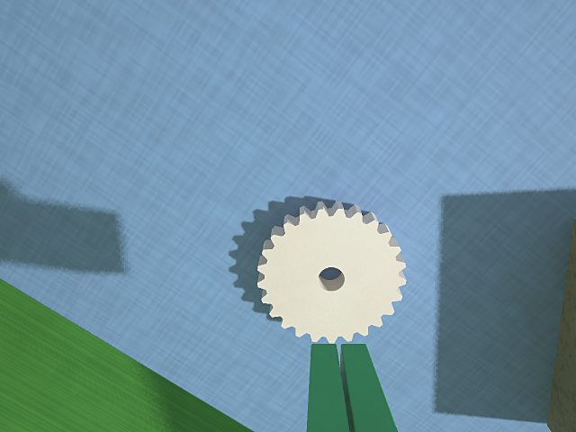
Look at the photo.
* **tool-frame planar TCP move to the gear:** left 0.1 cm; up 1.2 cm
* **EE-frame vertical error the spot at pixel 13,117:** up 5.4 cm
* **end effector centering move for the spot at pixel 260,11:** left 2.0 cm; up 8.5 cm
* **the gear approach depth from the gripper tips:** 5.0 cm
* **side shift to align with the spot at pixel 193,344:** left 4.7 cm
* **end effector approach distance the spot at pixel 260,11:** 5.9 cm
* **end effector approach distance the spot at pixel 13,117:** 6.1 cm
